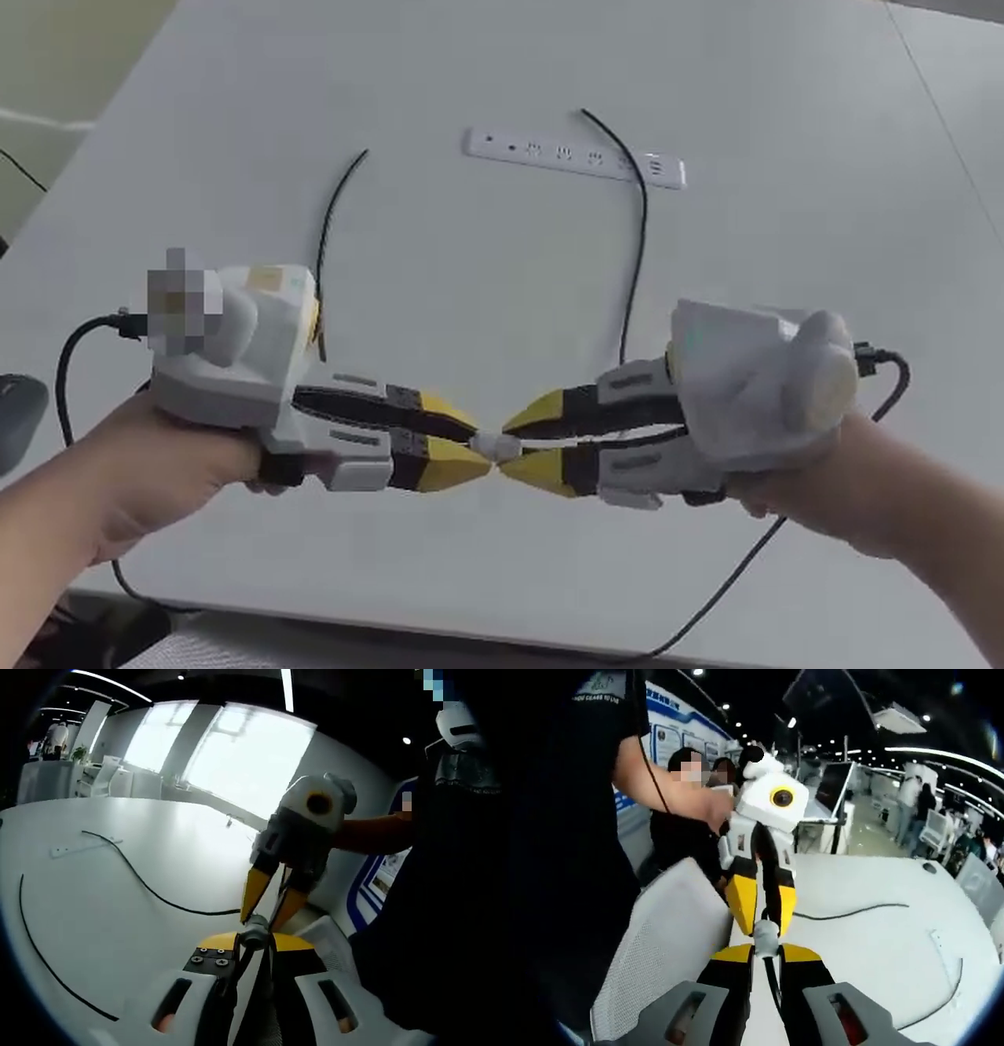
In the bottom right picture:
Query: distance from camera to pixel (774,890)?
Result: Depth: 15.9cm.
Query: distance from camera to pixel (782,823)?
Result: Depth: 18.1cm.
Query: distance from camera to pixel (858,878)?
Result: Depth: 51.1cm.
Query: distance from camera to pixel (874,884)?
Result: Depth: 48.1cm.
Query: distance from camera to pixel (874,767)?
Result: Depth: 355.7cm.
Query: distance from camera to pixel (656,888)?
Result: Depth: 25.0cm.
